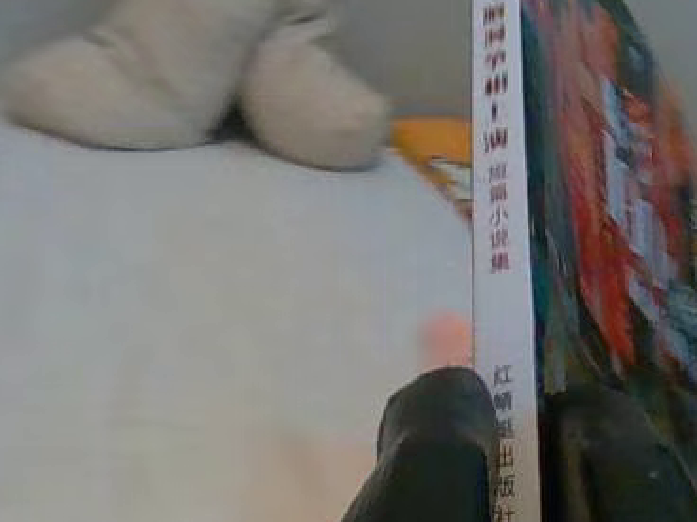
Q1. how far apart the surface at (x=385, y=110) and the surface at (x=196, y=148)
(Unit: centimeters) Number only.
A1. 24

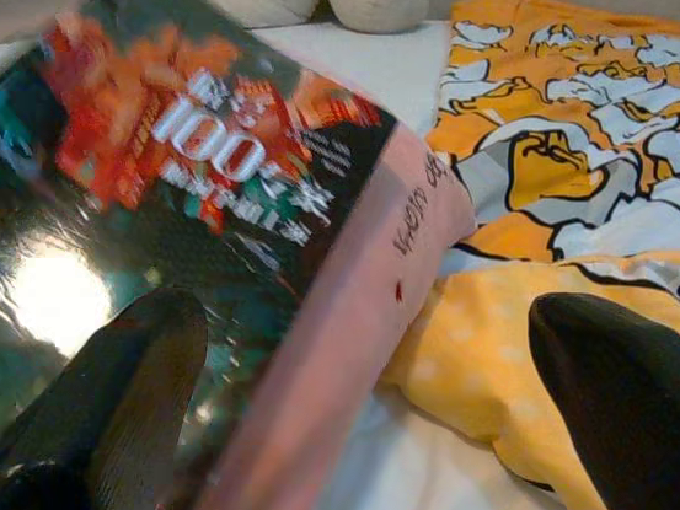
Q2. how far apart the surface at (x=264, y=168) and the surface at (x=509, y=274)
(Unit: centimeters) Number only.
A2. 16

